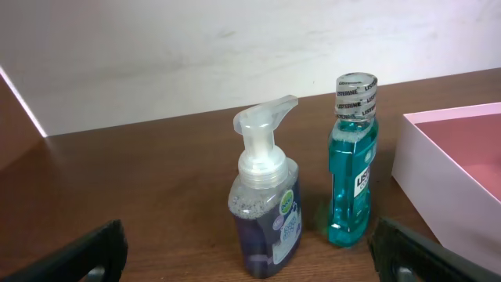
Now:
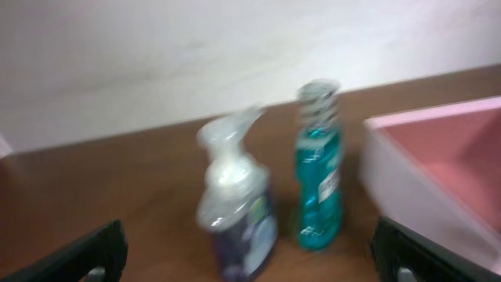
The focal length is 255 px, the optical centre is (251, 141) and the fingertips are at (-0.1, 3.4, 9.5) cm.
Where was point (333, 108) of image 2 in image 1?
[373, 100]
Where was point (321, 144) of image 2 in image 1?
[358, 137]
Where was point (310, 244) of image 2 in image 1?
[338, 239]
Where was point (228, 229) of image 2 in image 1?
[258, 217]
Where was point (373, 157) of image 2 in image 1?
[409, 155]
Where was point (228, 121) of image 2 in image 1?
[264, 109]
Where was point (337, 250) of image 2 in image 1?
[365, 248]
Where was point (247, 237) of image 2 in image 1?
[277, 227]
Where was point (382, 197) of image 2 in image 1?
[412, 197]
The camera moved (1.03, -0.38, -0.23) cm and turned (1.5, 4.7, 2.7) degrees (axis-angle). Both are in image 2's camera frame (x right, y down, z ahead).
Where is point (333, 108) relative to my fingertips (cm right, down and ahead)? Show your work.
Match in image 1: (373, 100)
Lens distortion: small
Corrected for the turn = (373, 100) rotated by (-1.5, -4.7, -2.7) degrees = (346, 103)
Shift in x = 346 - 333 = 13 px
Pixels from centre = 346 - 251 = 95 px
Depth = (focal length * move right - pixels from centre * move ahead) / shift = (255 * 1.03 - 95 * (-0.23)) / 13 = (262.65 - (-21.85)) / 13 = 284.5 / 13 = 21.9 cm
Right of the camera = (x - centre x) * depth / focal length = (333 - 251) * 21.9 / 255 = 7.0 cm
Down from the camera = (y - centre y) * depth / focal length = (108 - 141) * 21.9 / 255 = -2.8 cm
From the fingertips = (right, down, depth) - fingertips = (7.0, -2.8, 21.9) - (-0.1, 3.4, 9.5) = (7.1, -6.2, 12.4) cm
Would closing now pinch that exact spot? no
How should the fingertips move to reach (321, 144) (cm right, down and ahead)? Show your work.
Match in image 1: (358, 137)
Lens distortion: small
Corrected for the turn = (358, 137) rotated by (-1.5, -4.7, -2.7) degrees = (334, 139)
Shift in x = 334 - 321 = 13 px
Pixels from centre = 334 - 251 = 83 px
Depth = (focal length * move right - pixels from centre * move ahead) / shift = (255 * 1.03 - 83 * (-0.23)) / 13 = (262.65 - (-19.09)) / 13 = 281.74 / 13 = 21.7 cm
Right of the camera = (x - centre x) * depth / focal length = (321 - 251) * 21.7 / 255 = 6.0 cm
Down from the camera = (y - centre y) * depth / focal length = (144 - 141) * 21.7 / 255 = 0.3 cm
From the fingertips = (right, down, depth) - fingertips = (6.0, 0.3, 21.7) - (-0.1, 3.4, 9.5) = (6.1, -3.1, 12.2) cm
Would closing now pinch that exact spot? no
